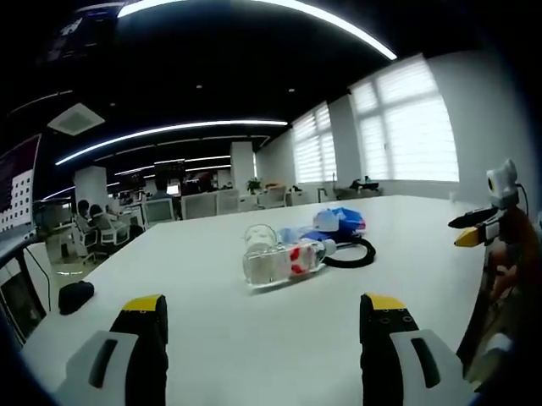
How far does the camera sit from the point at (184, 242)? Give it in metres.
0.570 m
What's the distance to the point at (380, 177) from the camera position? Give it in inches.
90.6 in
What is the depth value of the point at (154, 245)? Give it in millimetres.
538 mm
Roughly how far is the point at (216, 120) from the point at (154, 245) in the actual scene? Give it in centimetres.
420.6 cm
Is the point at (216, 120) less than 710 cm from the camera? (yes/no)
yes
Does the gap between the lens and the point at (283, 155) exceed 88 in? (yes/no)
yes
